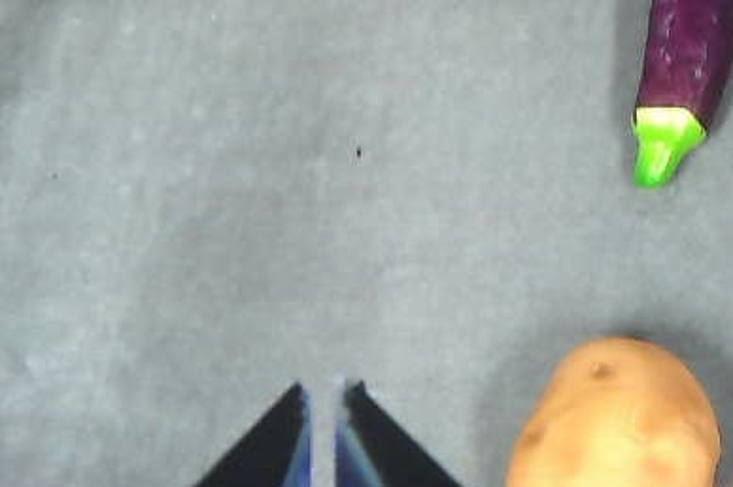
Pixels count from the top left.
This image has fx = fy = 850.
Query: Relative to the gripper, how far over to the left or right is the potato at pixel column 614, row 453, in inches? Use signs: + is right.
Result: +3.6
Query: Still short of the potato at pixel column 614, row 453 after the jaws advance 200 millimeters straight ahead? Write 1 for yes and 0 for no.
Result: 0
